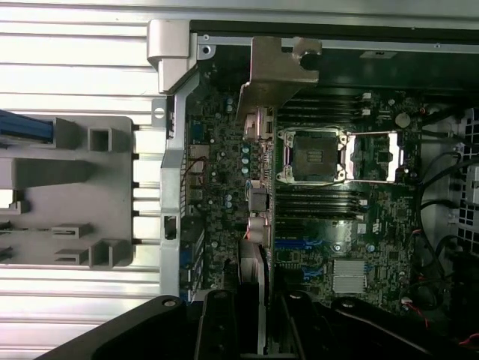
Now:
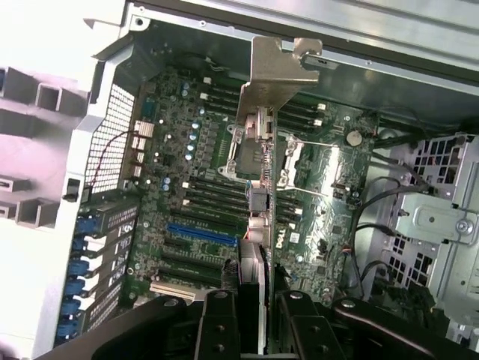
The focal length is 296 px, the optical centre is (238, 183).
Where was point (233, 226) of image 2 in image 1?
[300, 229]
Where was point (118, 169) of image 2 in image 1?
[184, 196]
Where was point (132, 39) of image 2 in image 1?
[197, 68]
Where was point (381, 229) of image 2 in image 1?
[443, 203]
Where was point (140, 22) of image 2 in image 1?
[206, 50]
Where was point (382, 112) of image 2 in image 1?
[427, 89]
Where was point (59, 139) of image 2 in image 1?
[110, 177]
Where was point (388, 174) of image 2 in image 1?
[442, 148]
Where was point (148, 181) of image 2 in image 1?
[210, 202]
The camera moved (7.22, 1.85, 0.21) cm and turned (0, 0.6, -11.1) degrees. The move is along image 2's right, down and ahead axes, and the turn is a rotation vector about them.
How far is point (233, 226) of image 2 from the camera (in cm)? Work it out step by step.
Same point in image 1: (300, 229)
Lens distortion: small
Without the rotation = (300, 229) rotated by (0, -0.6, 11.1) degrees = (287, 240)
Disparity in x = 287 − 233 = 54 px
Pixels from centre = 287 − 238 = 49 px
Depth = (focal length × move right − pixels from centre × move ahead) / disparity = (296 × 7.22 − 49 × 0.21) / 54 = (2137.12 − 10.29) / 54 = 2126.83 / 54 = 39.4 cm
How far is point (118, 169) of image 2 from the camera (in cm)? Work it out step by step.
Same point in image 1: (184, 196)
Lens distortion: small
Without the rotation = (184, 196) rotated by (0, -0.6, 11.1) degrees = (179, 185)
Disparity in x = 179 − 118 = 61 px
Pixels from centre = 179 − 238 = -59 px
Depth = (focal length × move right − pixels from centre × move ahead) / disparity = (296 × 7.22 − (-59) × 0.21) / 61 = (2137.12 − (-12.39)) / 61 = 2149.51 / 61 = 35.2 cm
